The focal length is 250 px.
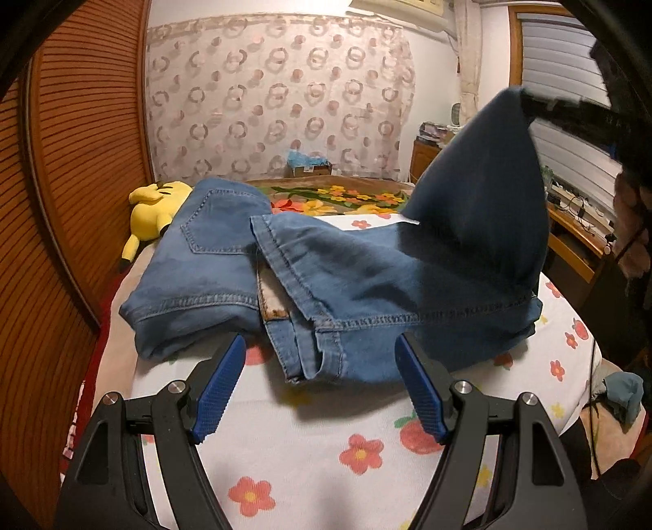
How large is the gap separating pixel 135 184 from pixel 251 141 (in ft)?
3.88

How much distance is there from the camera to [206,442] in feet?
0.55

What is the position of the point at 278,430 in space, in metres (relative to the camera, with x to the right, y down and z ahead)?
(-0.034, 0.125, 0.179)

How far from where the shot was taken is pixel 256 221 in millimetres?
273

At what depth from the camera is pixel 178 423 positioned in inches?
2.20

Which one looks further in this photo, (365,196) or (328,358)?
(365,196)

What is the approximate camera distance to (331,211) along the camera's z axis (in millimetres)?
1090

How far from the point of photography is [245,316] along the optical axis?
8.89 inches

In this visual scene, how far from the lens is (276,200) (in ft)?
3.76

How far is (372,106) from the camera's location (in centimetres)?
176.1

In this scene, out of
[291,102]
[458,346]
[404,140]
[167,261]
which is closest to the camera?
[458,346]

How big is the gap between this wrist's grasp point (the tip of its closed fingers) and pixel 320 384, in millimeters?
104

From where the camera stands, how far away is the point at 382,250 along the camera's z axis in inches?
9.87

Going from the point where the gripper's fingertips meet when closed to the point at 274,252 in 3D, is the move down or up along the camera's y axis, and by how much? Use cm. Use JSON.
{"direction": "up", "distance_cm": 6.1}

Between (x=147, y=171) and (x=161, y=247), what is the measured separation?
99.7cm

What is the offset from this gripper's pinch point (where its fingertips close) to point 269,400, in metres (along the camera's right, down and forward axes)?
(-0.043, 0.072, 0.069)

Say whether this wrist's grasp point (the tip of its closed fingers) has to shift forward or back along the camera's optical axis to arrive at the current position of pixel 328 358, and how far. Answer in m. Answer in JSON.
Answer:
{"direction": "forward", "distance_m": 0.047}

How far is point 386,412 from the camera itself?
19.3cm

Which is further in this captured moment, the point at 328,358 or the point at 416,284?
the point at 416,284

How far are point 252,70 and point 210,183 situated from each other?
70.81 inches

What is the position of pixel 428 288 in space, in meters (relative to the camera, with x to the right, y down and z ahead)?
(0.108, 0.010, 0.235)

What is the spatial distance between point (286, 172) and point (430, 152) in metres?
1.27

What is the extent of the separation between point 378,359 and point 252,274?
0.502ft

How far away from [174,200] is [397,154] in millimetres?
1969

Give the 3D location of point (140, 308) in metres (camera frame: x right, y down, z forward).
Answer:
(-0.172, 0.029, 0.198)

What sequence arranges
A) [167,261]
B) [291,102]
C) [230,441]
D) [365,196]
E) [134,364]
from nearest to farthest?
[230,441]
[167,261]
[134,364]
[365,196]
[291,102]
